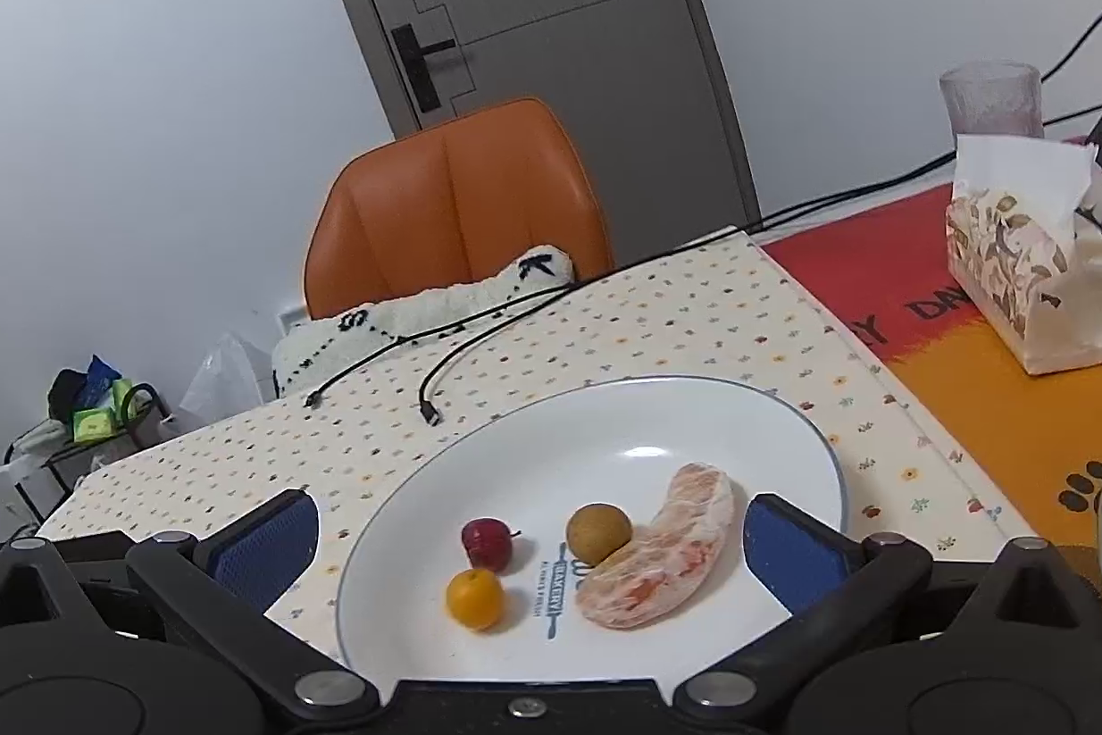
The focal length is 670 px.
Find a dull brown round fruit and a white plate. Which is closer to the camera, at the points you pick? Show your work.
Dull brown round fruit: pixel (599, 530), depth ≈ 26.8 cm
White plate: pixel (605, 442), depth ≈ 33.1 cm
Compare the depths: 26.8 < 33.1
Answer: dull brown round fruit
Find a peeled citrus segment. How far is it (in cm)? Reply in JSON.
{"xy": [659, 567], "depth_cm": 23.4}
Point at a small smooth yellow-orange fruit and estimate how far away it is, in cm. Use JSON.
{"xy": [475, 591], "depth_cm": 25.9}
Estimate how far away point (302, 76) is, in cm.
161.3
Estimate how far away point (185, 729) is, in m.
0.046
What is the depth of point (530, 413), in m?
0.348
